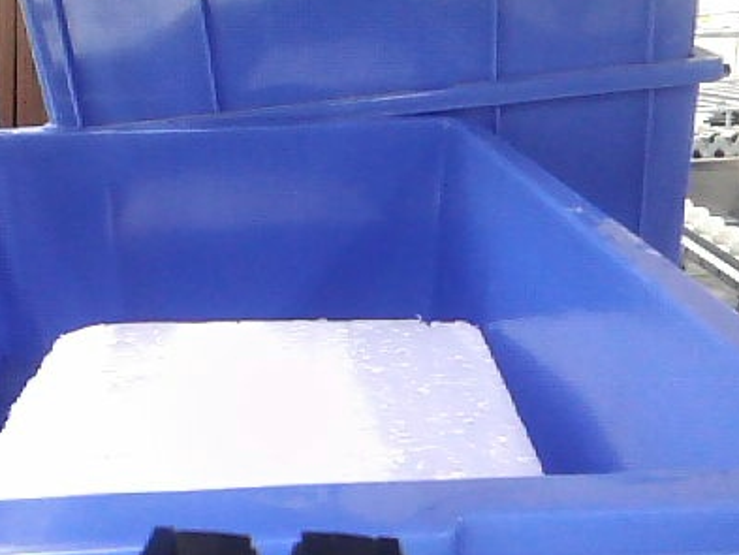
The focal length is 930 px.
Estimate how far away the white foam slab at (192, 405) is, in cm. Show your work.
Actual size ≈ 24.2 cm
Edge pixels: (8, 414), (508, 391)
Size in pixels = √((508 - 8)² + (414 - 391)²) = 501 px
Distance = focal length · actual size / size in pixels = 930 · 24.2 / 501 = 44.9 cm
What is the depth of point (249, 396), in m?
0.46
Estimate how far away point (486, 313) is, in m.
0.52
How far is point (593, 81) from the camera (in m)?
0.61
